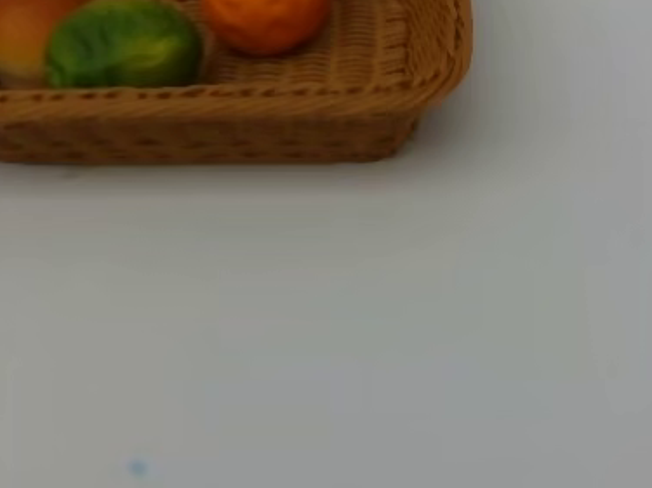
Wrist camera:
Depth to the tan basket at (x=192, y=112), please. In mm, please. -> 494 millimetres
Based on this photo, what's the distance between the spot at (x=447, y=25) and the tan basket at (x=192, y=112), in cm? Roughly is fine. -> 14 centimetres
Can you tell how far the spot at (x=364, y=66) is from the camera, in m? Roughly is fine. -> 0.59 metres
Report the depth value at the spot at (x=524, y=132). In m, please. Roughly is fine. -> 0.56 metres
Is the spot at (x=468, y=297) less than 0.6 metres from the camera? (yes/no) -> yes
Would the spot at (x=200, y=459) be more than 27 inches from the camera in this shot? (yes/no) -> no
